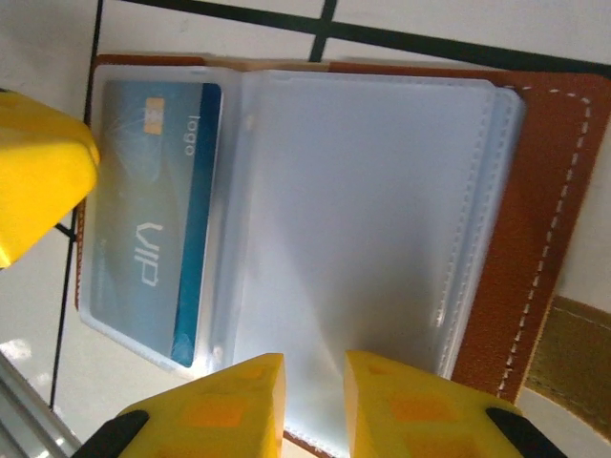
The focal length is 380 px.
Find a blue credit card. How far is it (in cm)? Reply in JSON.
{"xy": [159, 126], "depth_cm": 11.5}
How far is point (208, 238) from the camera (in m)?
0.11
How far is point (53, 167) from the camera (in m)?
0.11
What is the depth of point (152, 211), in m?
0.12
